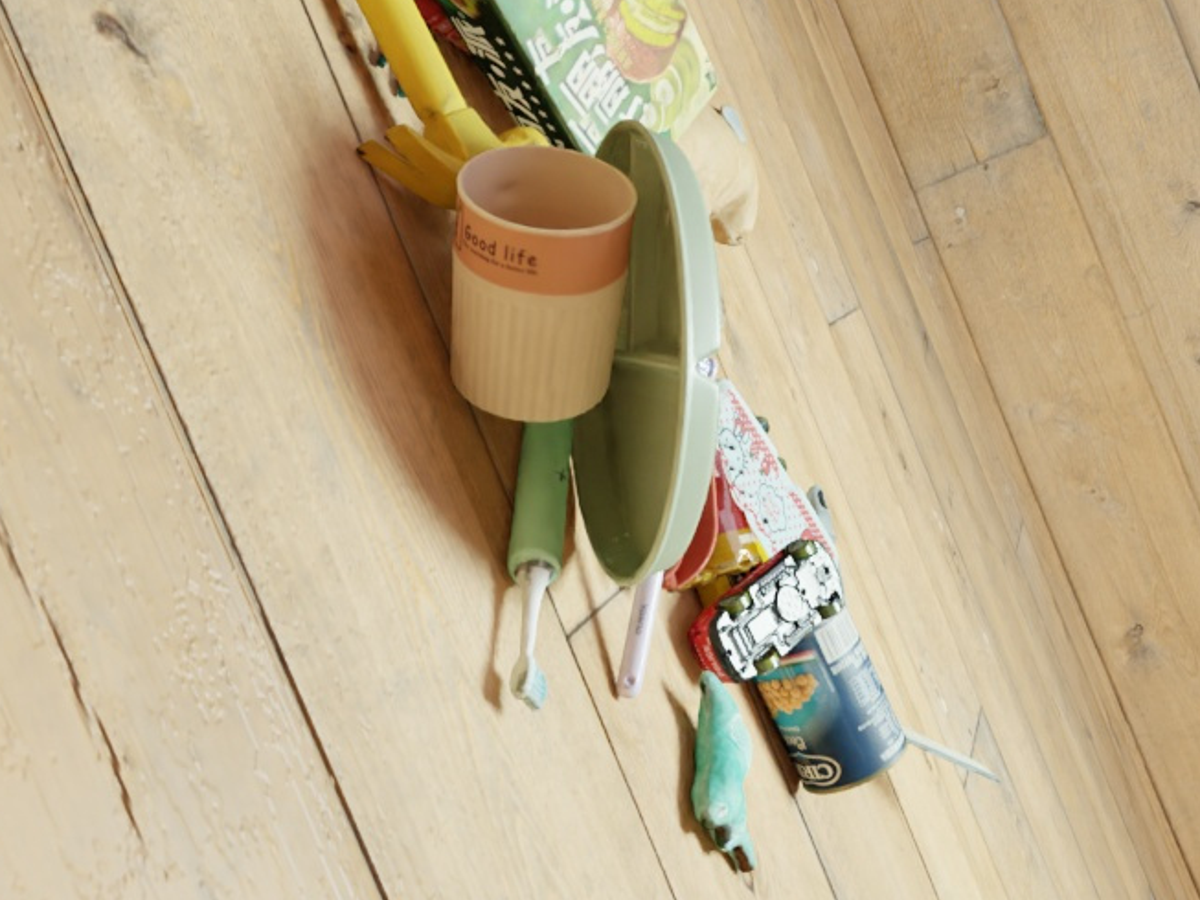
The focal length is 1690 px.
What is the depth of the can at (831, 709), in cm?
108.8
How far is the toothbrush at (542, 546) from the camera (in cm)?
81.6
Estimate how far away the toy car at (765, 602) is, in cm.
101.8
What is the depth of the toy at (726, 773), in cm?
92.8
